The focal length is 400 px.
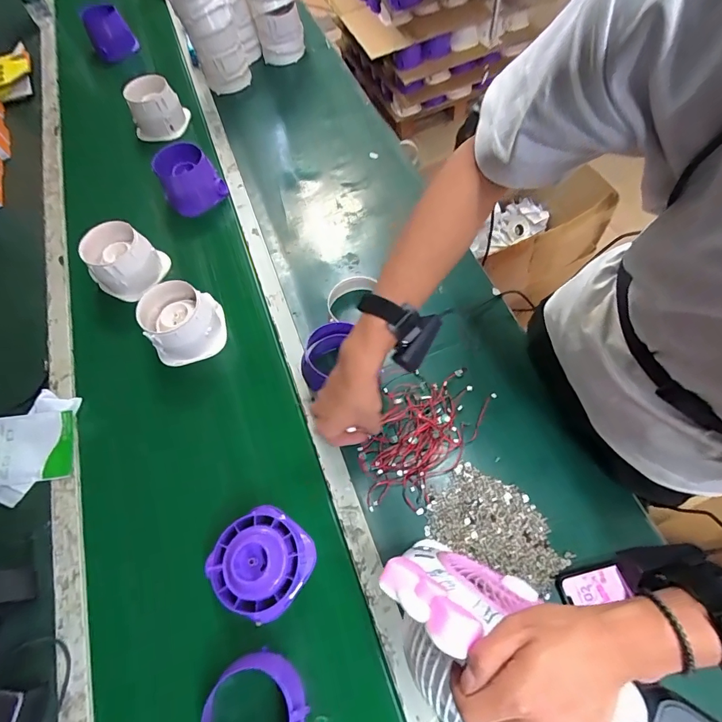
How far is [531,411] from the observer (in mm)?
682

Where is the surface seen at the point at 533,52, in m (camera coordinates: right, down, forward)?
(0.142, -0.254, 0.323)

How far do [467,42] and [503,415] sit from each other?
1.82 meters

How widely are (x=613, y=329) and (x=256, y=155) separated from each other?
3.052 feet

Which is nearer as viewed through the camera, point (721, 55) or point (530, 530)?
point (721, 55)

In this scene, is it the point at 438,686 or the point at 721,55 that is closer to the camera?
the point at 721,55

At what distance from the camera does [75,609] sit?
0.59 m

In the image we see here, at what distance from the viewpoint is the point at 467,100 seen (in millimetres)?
1984

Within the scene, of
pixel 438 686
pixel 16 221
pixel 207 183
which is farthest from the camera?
pixel 16 221

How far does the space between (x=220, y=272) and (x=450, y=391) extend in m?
0.57

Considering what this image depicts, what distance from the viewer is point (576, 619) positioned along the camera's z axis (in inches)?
12.58

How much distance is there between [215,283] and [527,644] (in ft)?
2.73

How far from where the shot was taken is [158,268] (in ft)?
2.83

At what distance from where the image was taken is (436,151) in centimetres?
205.9

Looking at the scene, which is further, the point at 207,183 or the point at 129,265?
the point at 207,183

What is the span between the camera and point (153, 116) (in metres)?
1.02

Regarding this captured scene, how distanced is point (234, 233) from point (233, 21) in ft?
2.04

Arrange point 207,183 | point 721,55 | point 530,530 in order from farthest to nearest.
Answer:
point 207,183
point 530,530
point 721,55

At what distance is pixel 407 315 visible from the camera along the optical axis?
414mm

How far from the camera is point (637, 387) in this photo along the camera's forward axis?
1.373 ft

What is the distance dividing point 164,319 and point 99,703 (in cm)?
58.8

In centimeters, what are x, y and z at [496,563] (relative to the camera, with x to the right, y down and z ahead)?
(19.6, 29.1, 57.2)

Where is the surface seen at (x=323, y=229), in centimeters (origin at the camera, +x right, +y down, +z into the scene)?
(-8.2, -29.0, 87.4)
